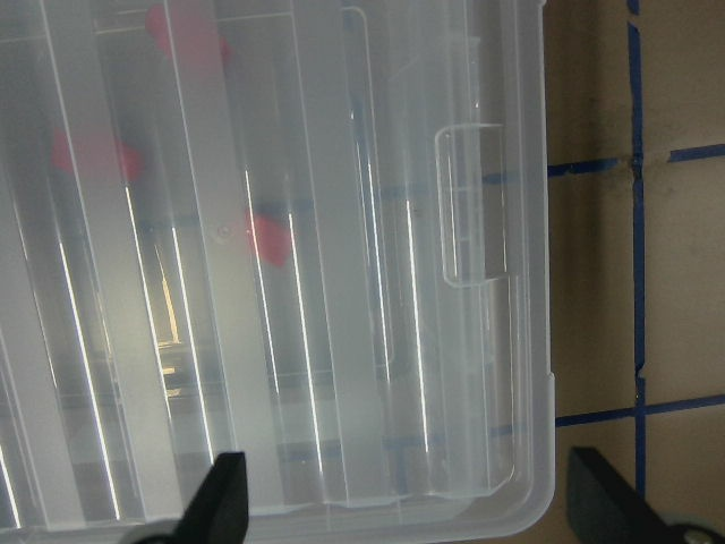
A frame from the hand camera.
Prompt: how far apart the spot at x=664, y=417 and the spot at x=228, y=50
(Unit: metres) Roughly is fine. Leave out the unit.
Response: 0.51

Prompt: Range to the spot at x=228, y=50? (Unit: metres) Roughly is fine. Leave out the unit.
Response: 0.36

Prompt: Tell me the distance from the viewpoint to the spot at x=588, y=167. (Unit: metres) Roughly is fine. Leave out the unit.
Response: 0.46

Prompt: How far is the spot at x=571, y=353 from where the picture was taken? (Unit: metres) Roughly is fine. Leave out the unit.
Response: 0.49

